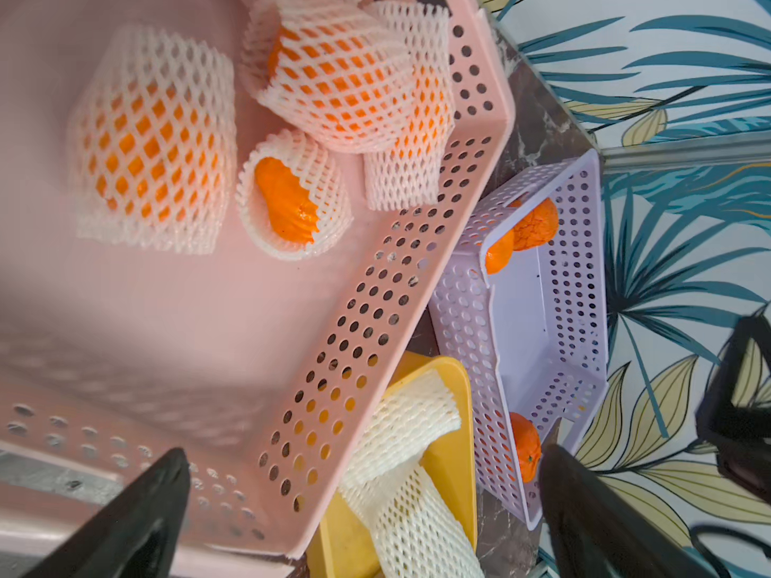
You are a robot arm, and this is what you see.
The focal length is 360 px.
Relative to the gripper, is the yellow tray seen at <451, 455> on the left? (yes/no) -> No
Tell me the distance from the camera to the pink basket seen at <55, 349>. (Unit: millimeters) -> 184
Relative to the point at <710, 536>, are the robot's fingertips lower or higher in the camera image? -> Higher
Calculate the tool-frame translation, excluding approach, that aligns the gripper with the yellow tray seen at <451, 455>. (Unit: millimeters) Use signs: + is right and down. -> [86, 229]
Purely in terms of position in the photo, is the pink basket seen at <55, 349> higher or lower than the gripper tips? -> Higher
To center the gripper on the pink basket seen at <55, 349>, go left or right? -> left
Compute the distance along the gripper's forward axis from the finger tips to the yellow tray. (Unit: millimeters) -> 167
